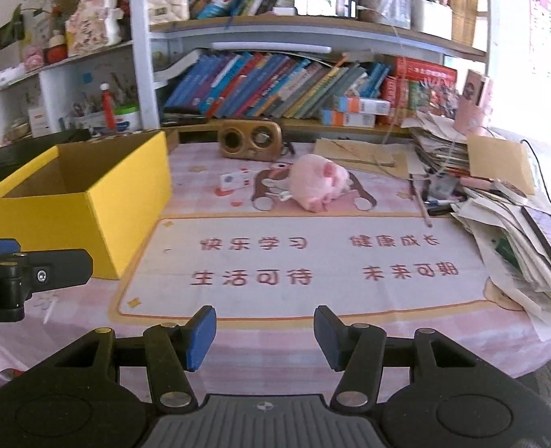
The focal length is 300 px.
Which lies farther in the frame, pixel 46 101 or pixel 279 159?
pixel 46 101

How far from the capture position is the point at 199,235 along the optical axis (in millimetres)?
403

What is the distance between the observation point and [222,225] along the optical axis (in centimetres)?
42.5

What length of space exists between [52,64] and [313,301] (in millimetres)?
1013

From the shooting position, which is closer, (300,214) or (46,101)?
(300,214)

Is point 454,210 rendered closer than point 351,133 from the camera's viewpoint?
Yes

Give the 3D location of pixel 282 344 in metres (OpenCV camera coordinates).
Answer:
(0.007, 0.110, 0.261)

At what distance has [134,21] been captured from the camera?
0.569m

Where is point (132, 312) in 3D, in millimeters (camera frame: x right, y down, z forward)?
(-151, 93, 283)

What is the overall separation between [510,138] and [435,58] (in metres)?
0.511

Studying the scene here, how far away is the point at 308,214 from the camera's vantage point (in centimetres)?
45.1

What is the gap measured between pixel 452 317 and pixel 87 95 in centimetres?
122.3

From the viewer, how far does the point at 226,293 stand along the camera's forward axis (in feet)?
1.029

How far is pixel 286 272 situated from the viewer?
0.344 meters

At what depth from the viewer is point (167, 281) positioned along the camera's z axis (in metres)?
0.325

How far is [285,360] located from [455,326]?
187 millimetres

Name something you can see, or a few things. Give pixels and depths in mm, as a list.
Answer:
- yellow cardboard box (73, 211): 265 mm
- soft pink plush pig (318, 182): 432 mm

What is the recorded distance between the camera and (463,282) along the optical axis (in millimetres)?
323
